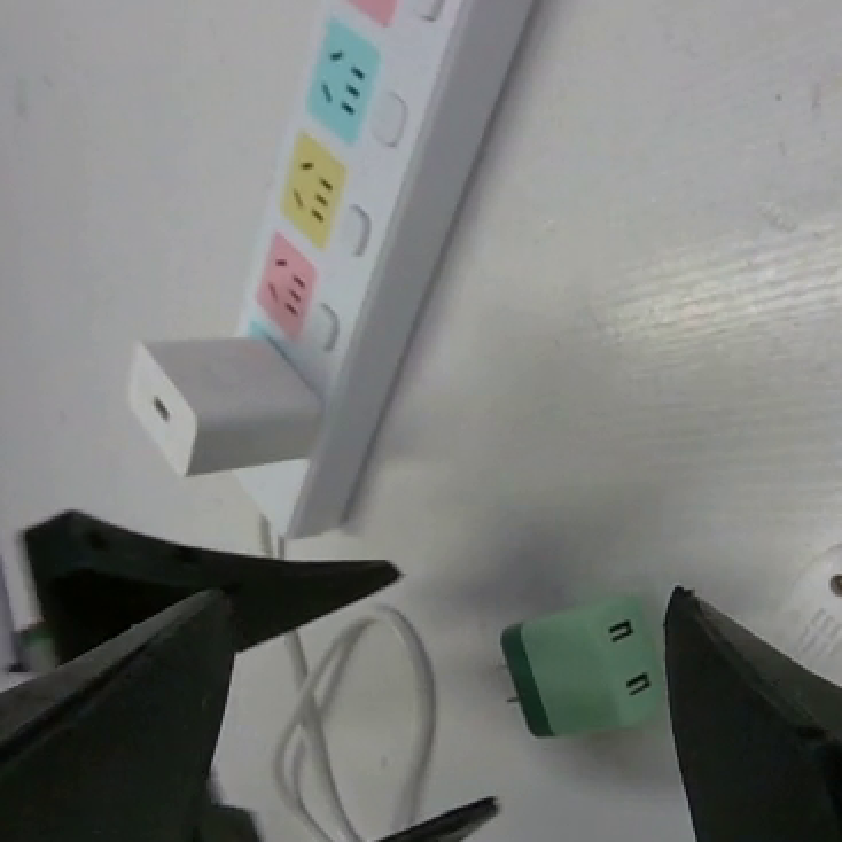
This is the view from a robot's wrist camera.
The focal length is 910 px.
> Reading the image line by line, starting at the top like a page of text, which of the power strip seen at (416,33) or the green plug seen at (583,664) comes later?
a) the power strip
b) the green plug
b
> After rotating the image 180 degrees, does the green plug seen at (583,664) appear to the left of the white plug seen at (221,402)?
a) no
b) yes
b
> A lid slides in horizontally and hides the power strip only after hiding the green plug seen at (583,664). From which side of the image does it enter: left or right?
a) right
b) left
a
> A cursor meant for the white plug seen at (221,402) was placed on the power strip by mistake. Which direction, as seen in this photo, corrects it: left or right?
a) left
b) right
a
> Which of the green plug seen at (583,664) or the power strip has the larger y coordinate if y increases upward in the image?
a) the green plug
b) the power strip
b
